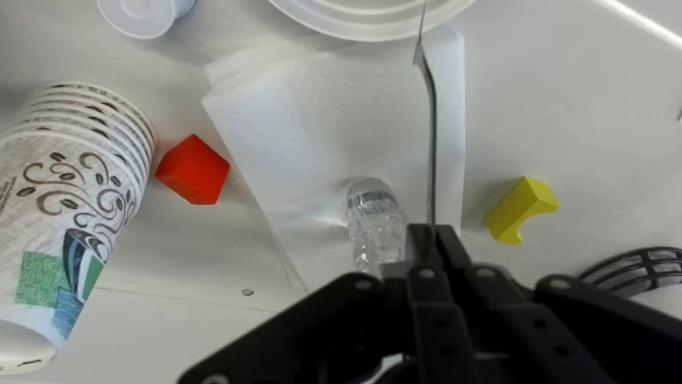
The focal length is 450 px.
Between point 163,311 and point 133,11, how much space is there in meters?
0.349

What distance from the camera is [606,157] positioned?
399 millimetres

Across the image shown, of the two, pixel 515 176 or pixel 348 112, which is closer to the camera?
pixel 348 112

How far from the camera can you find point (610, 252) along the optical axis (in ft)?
1.652

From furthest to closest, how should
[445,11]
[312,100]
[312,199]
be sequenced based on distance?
[312,199] → [312,100] → [445,11]

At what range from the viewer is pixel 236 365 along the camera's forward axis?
90 mm

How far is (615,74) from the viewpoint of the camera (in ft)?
1.113

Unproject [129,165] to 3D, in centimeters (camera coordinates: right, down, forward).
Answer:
(-13.9, -1.8, 29.6)

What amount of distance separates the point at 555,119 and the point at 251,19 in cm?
24.9

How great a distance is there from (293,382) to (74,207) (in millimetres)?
213

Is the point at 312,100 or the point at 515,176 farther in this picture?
the point at 515,176

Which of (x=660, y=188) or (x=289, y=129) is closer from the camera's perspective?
(x=289, y=129)

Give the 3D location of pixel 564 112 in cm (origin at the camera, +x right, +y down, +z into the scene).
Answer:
(18.0, -6.4, 36.0)

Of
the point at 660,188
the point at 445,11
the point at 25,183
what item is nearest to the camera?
the point at 25,183

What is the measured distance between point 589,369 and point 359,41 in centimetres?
25.2

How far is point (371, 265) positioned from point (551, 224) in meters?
0.215

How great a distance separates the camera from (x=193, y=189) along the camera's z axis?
33.7 centimetres

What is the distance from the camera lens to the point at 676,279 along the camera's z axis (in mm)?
496

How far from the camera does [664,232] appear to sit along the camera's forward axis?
48.4cm

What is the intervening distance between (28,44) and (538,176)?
40.4 centimetres

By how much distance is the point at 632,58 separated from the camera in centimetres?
33.0

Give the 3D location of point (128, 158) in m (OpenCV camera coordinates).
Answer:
(-0.140, -0.022, 0.297)

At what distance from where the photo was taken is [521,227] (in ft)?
1.513
